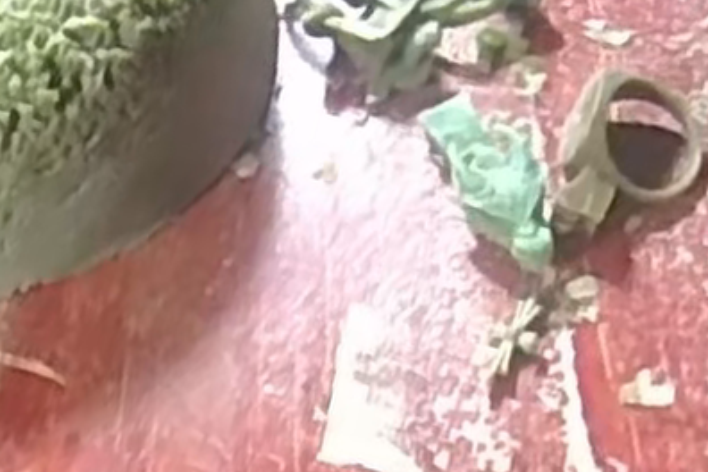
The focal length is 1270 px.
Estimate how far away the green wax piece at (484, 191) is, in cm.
23.6
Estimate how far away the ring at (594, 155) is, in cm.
23.7
